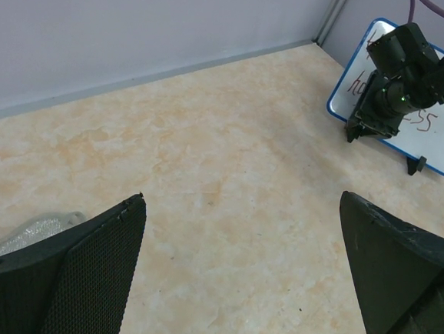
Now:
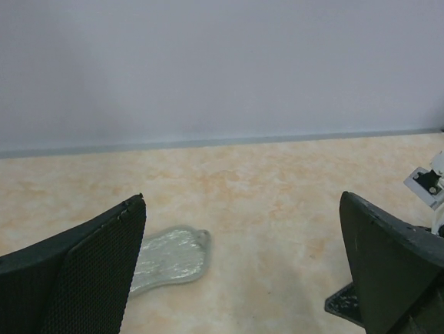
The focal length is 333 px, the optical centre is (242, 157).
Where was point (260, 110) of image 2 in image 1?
[114, 47]
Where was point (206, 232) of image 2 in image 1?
[78, 214]
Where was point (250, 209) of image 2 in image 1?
[129, 170]
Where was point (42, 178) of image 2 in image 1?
out of view
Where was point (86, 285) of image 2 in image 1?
on the gripper
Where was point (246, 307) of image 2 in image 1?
[149, 283]
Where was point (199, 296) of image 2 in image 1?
hidden
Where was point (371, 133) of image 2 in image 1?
[247, 55]
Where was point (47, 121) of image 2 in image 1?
out of view
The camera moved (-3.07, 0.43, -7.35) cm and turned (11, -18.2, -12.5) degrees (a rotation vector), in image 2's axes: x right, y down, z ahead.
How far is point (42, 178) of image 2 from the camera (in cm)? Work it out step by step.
Same point in image 1: out of view, so can't triangulate
Depth ≈ 52.8 cm
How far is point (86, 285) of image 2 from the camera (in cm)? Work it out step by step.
Same point in image 1: it moves with the camera, so can't triangulate
Depth ≈ 9.2 cm
